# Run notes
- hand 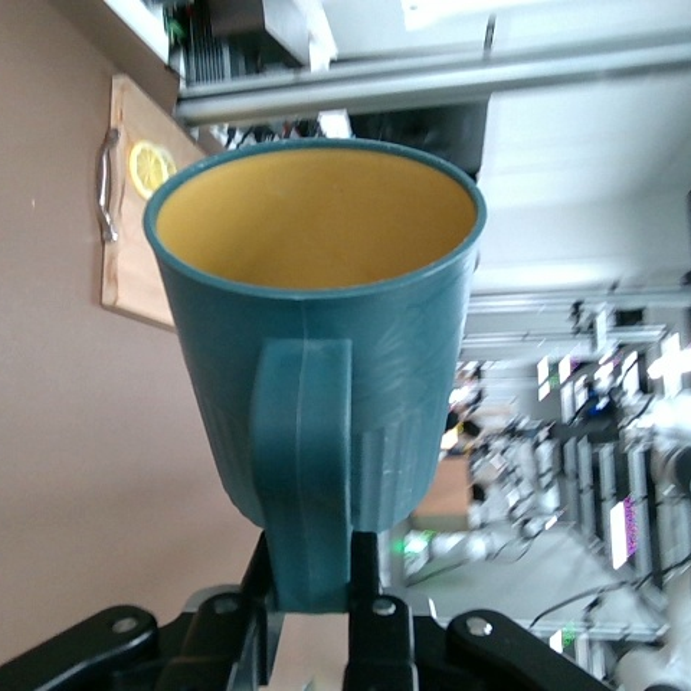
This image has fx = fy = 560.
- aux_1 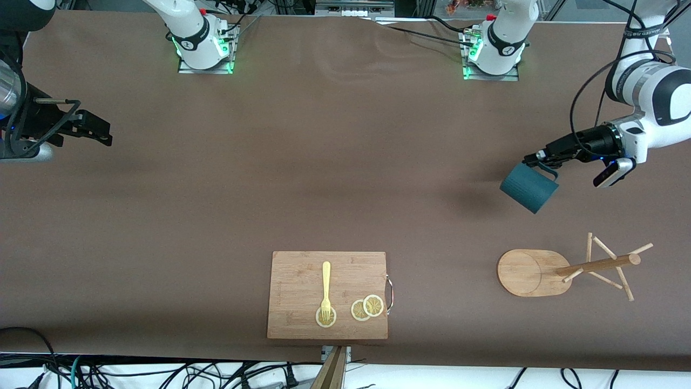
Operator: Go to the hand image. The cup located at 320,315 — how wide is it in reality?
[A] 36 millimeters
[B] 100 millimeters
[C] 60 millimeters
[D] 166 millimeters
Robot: C
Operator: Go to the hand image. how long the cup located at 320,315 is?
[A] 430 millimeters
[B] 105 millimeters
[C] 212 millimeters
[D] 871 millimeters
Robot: B
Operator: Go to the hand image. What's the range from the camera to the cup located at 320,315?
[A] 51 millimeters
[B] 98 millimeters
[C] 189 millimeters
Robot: B
